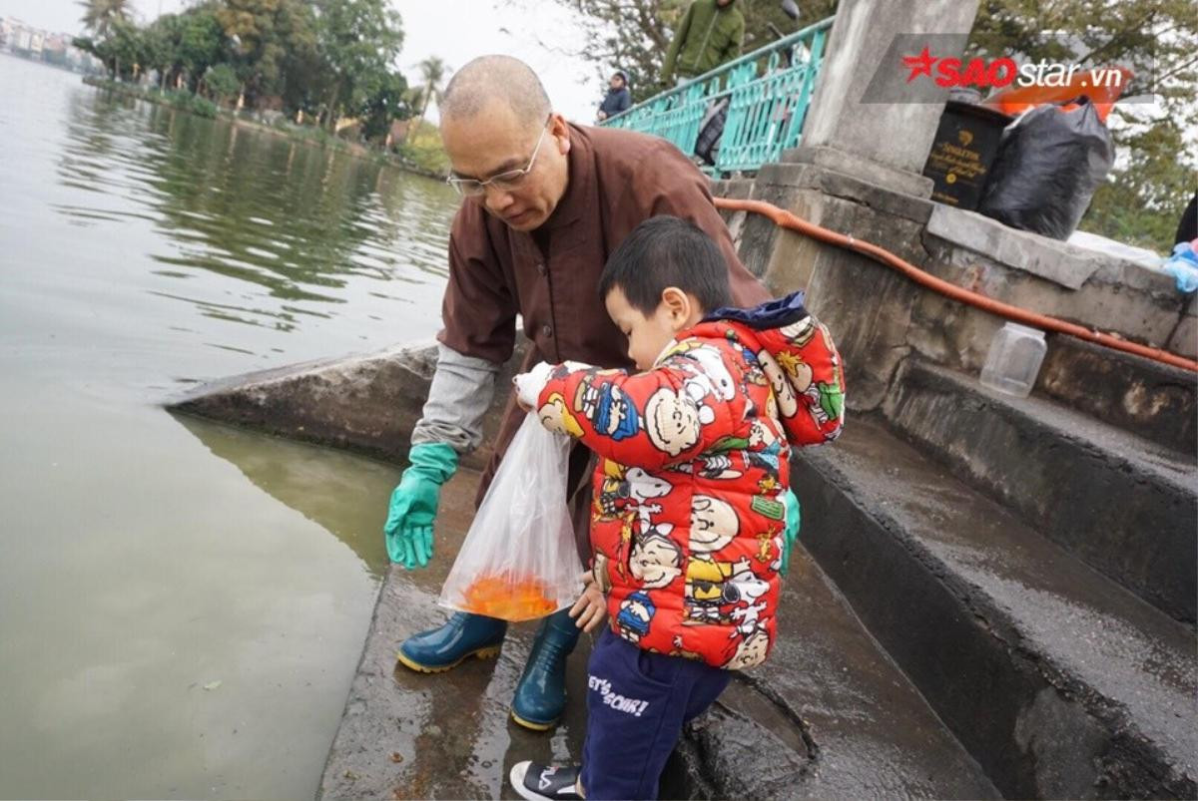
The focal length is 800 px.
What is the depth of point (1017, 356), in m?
3.443
